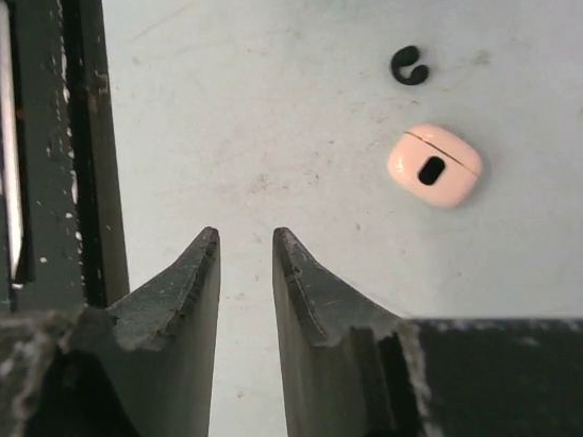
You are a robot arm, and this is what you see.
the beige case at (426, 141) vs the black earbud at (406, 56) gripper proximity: beige case
